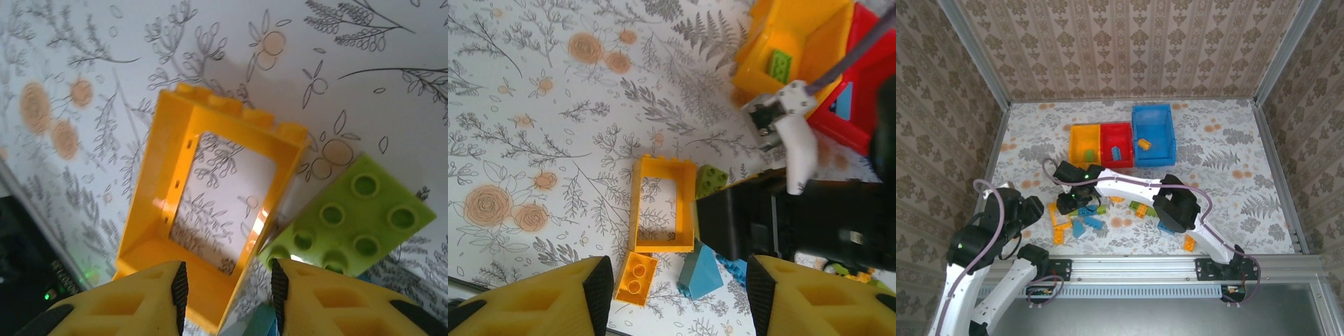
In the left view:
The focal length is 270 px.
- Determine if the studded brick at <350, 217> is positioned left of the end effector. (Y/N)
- N
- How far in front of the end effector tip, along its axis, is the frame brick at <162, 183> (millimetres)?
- 62 millimetres
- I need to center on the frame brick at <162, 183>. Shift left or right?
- Left
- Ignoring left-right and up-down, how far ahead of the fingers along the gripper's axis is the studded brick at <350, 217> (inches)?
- 0.6 inches
